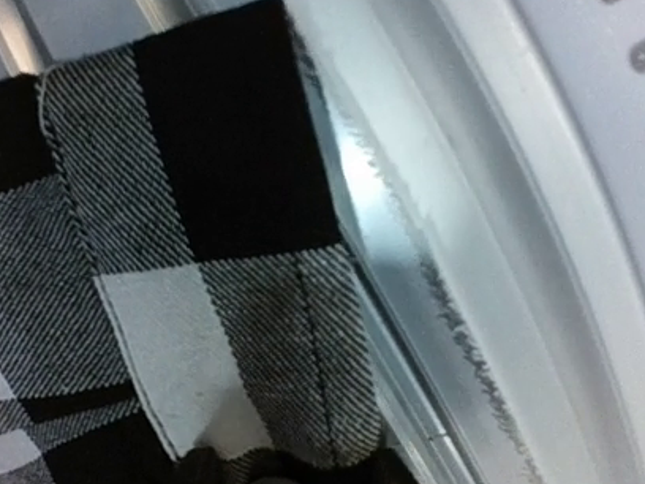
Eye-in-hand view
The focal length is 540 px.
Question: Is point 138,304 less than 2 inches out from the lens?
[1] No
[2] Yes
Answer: 1

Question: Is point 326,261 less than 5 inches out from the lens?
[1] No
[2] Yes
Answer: 2

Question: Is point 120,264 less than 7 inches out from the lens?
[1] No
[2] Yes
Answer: 2

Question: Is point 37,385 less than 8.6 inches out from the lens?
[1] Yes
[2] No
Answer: 1

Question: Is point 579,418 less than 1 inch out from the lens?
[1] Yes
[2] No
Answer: 2

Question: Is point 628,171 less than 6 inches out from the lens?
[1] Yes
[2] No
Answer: 1

